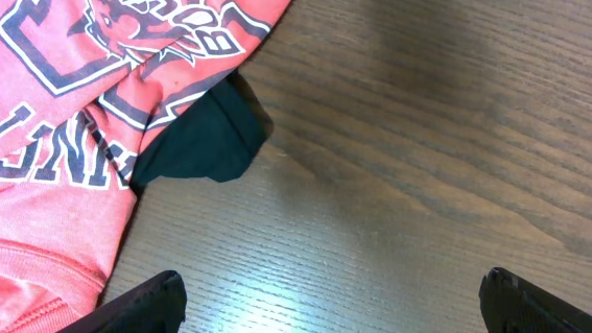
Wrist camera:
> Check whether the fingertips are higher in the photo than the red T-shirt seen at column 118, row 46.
no
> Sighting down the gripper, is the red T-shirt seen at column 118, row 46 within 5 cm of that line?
no
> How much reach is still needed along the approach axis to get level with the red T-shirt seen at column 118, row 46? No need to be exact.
around 12 cm
